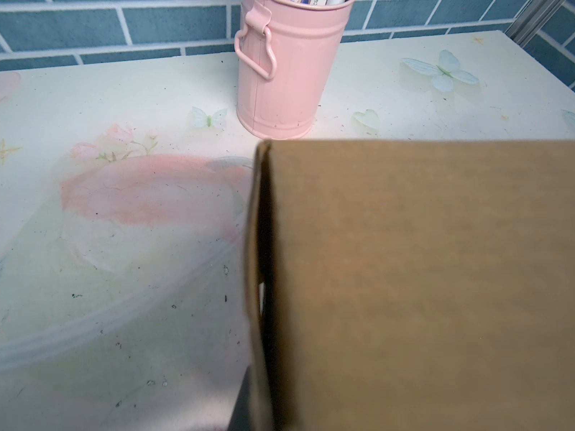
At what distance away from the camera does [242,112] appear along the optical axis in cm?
27.3

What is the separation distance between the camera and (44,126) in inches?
9.04

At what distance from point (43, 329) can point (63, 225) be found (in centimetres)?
8.0

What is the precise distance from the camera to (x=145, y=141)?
0.804 feet

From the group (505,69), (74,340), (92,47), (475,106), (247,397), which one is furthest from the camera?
(505,69)

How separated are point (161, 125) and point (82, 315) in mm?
191

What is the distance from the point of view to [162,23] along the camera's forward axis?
0.30m

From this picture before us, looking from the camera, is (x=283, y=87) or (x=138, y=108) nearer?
(x=283, y=87)

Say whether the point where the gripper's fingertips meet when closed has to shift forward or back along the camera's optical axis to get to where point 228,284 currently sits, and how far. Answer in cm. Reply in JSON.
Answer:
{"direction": "forward", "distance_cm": 10.1}

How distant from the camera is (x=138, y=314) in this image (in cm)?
16.6

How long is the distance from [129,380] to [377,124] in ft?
1.16

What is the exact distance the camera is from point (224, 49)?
35.2 cm

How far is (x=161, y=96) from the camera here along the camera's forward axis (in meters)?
0.28

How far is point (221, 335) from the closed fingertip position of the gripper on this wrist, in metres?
0.09

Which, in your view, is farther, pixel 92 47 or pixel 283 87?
pixel 92 47

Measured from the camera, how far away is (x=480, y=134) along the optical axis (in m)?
0.36

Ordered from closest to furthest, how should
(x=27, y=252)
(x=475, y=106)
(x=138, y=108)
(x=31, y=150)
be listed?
(x=27, y=252), (x=31, y=150), (x=138, y=108), (x=475, y=106)

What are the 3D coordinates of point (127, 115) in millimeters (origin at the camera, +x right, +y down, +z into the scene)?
(-178, -103, 258)

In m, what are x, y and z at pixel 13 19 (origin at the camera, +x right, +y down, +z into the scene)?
(-0.286, -0.193, 0.240)

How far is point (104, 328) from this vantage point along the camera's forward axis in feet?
0.51

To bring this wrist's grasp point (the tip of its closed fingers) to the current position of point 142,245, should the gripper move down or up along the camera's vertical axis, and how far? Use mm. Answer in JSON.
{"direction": "up", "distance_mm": 35}

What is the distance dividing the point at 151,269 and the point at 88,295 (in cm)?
4.7

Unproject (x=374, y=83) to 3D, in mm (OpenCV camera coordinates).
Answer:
(120, -172, 373)

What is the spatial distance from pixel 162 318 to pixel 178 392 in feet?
0.16

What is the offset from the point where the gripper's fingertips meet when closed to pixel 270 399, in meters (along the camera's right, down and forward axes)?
(0.006, -0.008, -0.022)

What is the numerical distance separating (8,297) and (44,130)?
0.16 m

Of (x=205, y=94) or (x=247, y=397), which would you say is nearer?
(x=247, y=397)
